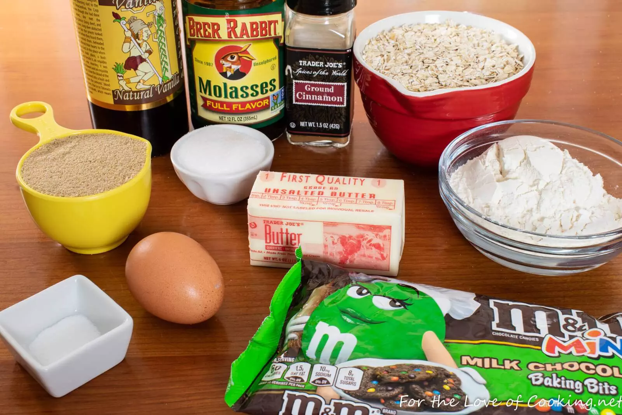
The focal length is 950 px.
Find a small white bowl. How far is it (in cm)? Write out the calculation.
Pixel: (222, 181)
Edge pixels: (180, 180), (273, 156)
Size in the image = √((273 - 180)² + (180 - 156)²) = 96 px
Real size ≈ 5.8 cm
Depth = focal length × real size / size in the image = 950 × 5.8 / 96 = 57.4 cm
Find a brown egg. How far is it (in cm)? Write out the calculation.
Pixel: (175, 278)
Edge pixels: (132, 248), (217, 309)
Size in the image = √((217 - 132)² + (309 - 248)²) = 105 px
Real size ≈ 5.3 cm
Depth = focal length × real size / size in the image = 950 × 5.3 / 105 = 48.0 cm
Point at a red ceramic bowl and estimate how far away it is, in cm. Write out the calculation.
Pixel: (438, 107)
Edge pixels: (367, 114), (533, 66)
Size in the image = √((533 - 367)² + (114 - 66)²) = 173 px
Real size ≈ 10.5 cm
Depth = focal length × real size / size in the image = 950 × 10.5 / 173 = 57.7 cm
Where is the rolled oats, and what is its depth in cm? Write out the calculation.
Pixel: (442, 56)
Edge pixels: (362, 52), (522, 60)
Size in the image = √((522 - 362)² + (60 - 52)²) = 160 px
Real size ≈ 10.0 cm
Depth = focal length × real size / size in the image = 950 × 10.0 / 160 = 59.4 cm
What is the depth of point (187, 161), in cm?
57.6
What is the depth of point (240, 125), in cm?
61.5
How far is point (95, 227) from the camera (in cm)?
52.4
